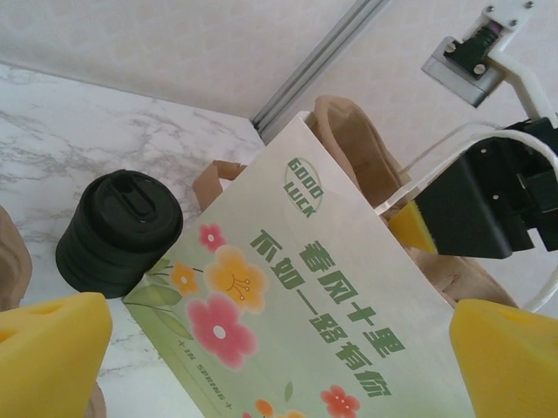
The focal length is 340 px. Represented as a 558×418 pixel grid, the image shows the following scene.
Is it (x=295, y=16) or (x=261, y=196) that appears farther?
(x=295, y=16)

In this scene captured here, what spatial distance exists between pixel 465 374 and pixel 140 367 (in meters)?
0.305

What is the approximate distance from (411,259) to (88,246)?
249 millimetres

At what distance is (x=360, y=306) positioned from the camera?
0.209m

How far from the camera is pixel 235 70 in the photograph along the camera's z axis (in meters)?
0.660

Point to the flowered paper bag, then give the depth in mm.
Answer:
(305,305), 230 mm

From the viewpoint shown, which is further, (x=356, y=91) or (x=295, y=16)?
(x=356, y=91)

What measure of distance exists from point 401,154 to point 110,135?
20.28 inches

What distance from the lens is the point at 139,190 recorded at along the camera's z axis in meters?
0.306

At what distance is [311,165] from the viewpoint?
0.200 m

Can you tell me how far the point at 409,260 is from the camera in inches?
7.30

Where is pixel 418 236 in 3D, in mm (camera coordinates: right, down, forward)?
(84, 17, 204)

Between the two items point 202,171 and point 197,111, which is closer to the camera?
point 202,171

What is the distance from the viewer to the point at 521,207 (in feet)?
0.569

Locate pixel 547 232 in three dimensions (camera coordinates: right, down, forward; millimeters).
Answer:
(139, 13, 174)

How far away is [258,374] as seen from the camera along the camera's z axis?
0.900 feet

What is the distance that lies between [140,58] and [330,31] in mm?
389

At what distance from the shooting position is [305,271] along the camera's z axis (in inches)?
8.73
